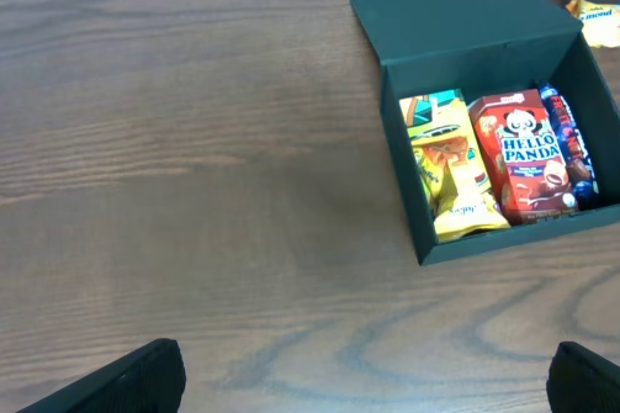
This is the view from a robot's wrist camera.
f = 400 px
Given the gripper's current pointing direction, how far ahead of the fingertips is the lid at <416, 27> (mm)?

about 382 mm

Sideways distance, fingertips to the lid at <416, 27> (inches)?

2.1 in to the right

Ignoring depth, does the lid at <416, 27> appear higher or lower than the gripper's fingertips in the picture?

higher

